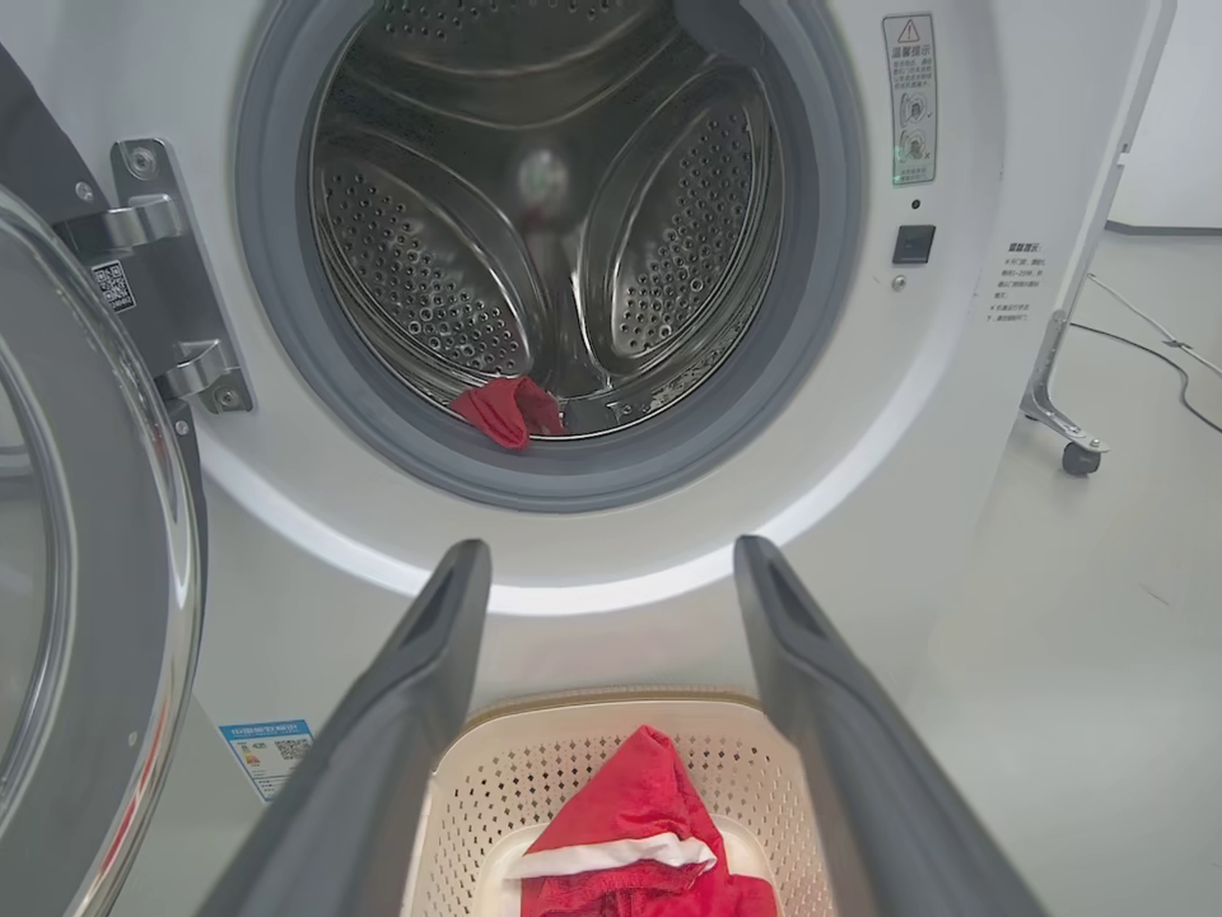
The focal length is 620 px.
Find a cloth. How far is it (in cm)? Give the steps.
Location: (508, 405)
Endpoints: (476, 427), (551, 396)
Size in the image = sqrt((551 - 476)^2 + (427 - 396)^2) = 81 px
True size ≈ 5.5 cm
Depth = focal length * true size / size in the image = 620 * 5.5 / 81 = 42.1 cm
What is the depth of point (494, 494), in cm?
40.0
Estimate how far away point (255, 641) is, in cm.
42.9
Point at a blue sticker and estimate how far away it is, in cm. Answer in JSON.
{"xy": [265, 743], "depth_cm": 48.4}
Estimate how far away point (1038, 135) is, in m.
0.304
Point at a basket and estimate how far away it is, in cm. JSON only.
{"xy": [519, 762], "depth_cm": 49.0}
